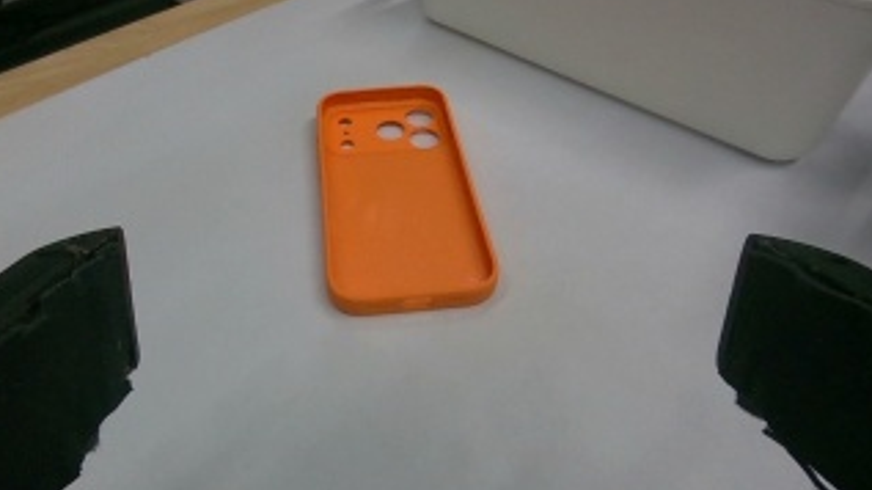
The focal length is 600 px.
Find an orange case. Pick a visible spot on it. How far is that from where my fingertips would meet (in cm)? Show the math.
Where the fingertips would meet: at (422, 271), depth ≈ 11.4 cm
Orange case: at (408, 246), depth ≈ 28.1 cm
Ahead = object depth - fingertip depth = 28.1 - 11.4 = 16.7 cm
Right of the fingertips ≈ 0.8 cm
Down from the fingertips ≈ -0.1 cm
Total distance = sqrt(ahead^2 + right^2 + down^2) = sqrt(16.7^2 + 0.8^2 + (-0.1)^2) = 16.7 cm
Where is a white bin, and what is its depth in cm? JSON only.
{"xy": [722, 9], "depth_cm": 28.8}
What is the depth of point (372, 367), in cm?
23.7
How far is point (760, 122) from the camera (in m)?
0.31
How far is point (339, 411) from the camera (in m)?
0.22
